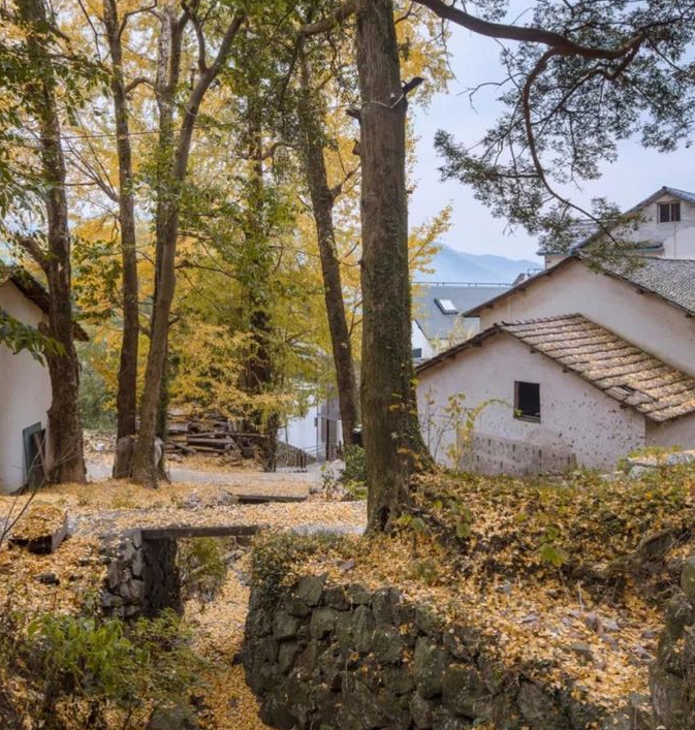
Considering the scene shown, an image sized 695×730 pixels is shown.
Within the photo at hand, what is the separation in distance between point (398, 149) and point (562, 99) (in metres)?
2.72

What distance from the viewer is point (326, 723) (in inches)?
207

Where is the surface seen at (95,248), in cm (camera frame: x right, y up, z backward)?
(-399, 184, -998)

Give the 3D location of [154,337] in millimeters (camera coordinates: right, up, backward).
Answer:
(-3333, 477, -10895)

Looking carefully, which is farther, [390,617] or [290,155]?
[290,155]

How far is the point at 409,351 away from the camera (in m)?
6.17

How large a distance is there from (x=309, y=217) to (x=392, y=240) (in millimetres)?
8840

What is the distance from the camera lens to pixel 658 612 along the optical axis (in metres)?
4.47

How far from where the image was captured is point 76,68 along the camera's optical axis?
510cm

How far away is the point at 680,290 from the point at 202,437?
1361 cm

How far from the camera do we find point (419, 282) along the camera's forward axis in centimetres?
1478

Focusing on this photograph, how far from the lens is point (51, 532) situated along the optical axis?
646cm

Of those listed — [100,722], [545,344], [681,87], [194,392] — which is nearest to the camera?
[100,722]

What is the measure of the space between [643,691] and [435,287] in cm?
3363

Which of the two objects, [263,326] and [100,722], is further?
[263,326]

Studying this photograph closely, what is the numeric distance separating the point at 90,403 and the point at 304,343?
8.58 metres

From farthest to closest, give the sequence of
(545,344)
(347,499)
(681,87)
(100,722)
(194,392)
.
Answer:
(194,392) > (545,344) > (347,499) > (681,87) > (100,722)

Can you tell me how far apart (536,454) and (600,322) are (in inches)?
139

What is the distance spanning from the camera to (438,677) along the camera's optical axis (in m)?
4.44

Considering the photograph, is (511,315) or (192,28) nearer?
(192,28)

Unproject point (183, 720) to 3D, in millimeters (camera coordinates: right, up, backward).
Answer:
(-1367, -2956, -5198)

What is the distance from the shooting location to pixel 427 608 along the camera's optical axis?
4737 mm

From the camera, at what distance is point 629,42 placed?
691cm
